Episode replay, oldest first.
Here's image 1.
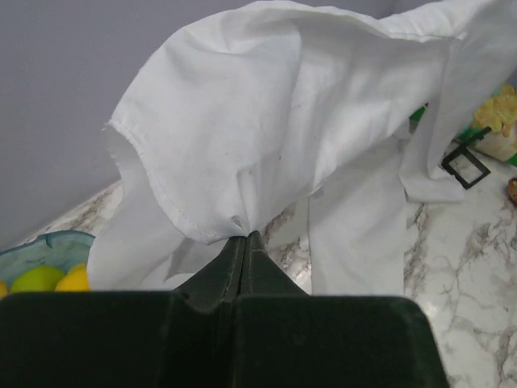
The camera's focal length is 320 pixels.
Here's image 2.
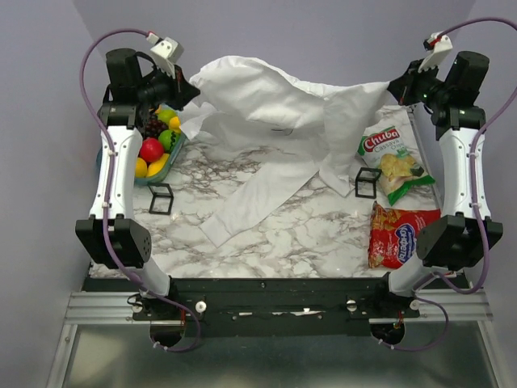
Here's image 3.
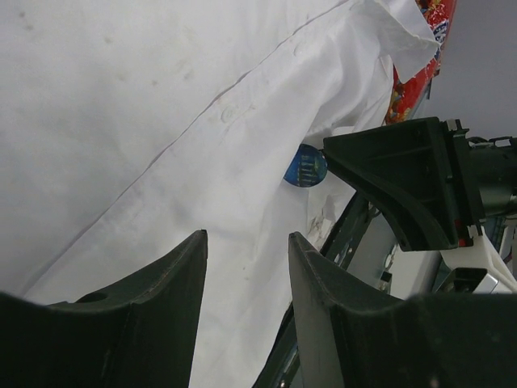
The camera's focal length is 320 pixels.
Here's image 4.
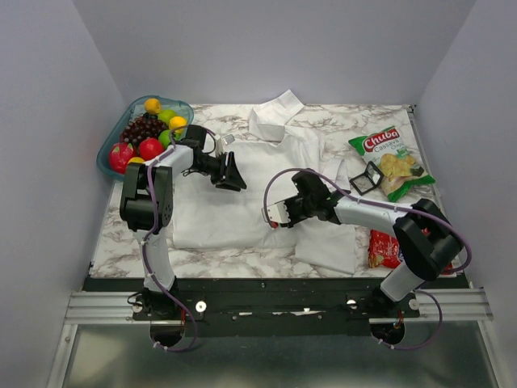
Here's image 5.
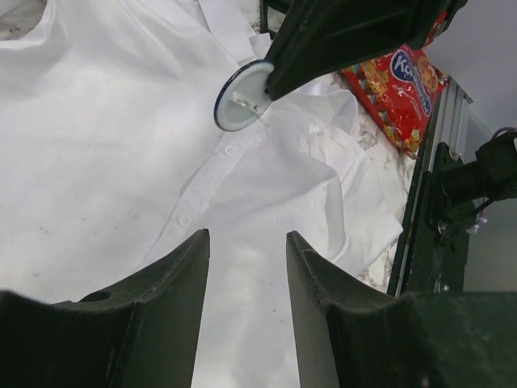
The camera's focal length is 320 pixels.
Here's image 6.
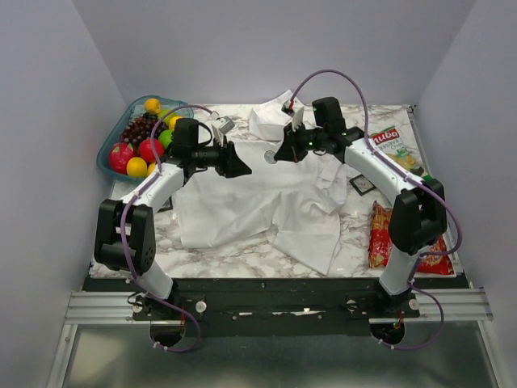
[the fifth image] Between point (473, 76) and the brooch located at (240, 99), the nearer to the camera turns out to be the brooch located at (240, 99).
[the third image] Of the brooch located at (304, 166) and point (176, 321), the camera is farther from the brooch located at (304, 166).
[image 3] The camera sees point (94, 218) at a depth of 15 cm.
